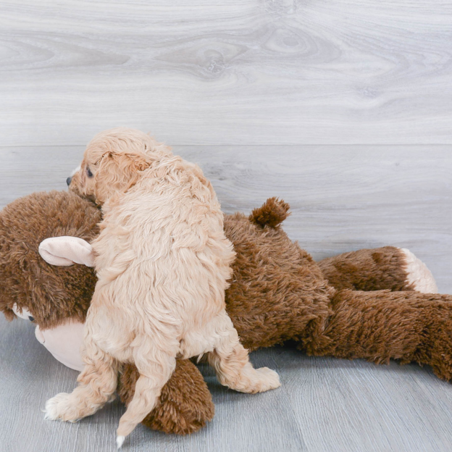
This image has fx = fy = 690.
Question: i need the depth for the cream puppy
Report lengths in centimeters. Answer in a sentence.
Answer: Measured from the camera, the cream puppy is 61.7 centimetres away.

Question: Please report the distance between the lens and the spot at x=116, y=266. Report lengths in centimeters. Answer in a sentence.
Answer: In camera coordinates, the spot at x=116, y=266 has a depth of 62.8 centimetres.

Question: Depth to the brown teddy bear, please. Report lengths in centimeters. Answer in a sentence.
Answer: The depth of the brown teddy bear is 71.6 centimetres.

Question: Camera-to-spot at x=262, y=392 range, in centimeters? Answer in a sentence.
Answer: The estimated depth of the spot at x=262, y=392 from the camera is 70.8 centimetres.

